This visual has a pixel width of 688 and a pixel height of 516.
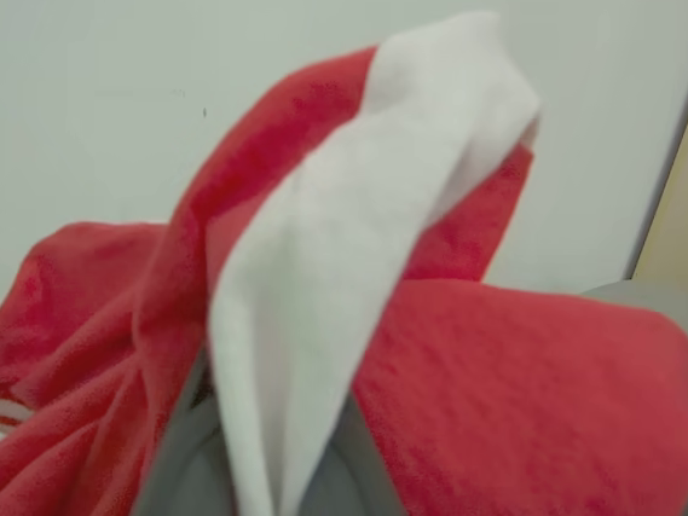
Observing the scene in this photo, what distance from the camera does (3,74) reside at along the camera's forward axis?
0.388m

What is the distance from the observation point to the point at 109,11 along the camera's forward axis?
41.7 cm

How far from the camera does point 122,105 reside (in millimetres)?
445

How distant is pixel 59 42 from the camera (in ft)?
1.324

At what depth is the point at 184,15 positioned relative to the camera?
45.2 cm

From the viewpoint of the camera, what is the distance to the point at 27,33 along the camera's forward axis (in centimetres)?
38.9

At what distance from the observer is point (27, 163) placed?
0.416 m

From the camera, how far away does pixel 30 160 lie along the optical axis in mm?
417
